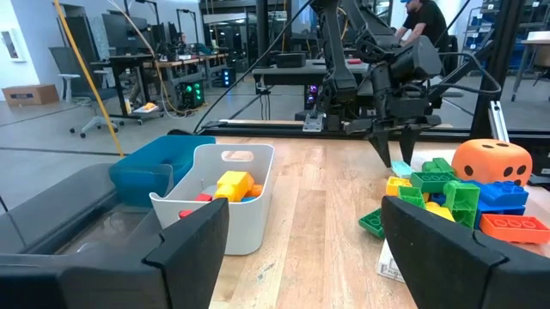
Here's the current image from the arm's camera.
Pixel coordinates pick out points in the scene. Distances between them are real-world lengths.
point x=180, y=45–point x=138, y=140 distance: 1.78 meters.
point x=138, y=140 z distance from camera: 3.41 meters.
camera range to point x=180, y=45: 4.29 meters.
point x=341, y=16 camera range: 0.70 meters.
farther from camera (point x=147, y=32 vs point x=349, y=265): Point x=147, y=32.
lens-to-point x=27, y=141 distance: 3.56 meters.
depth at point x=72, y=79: 3.40 meters.
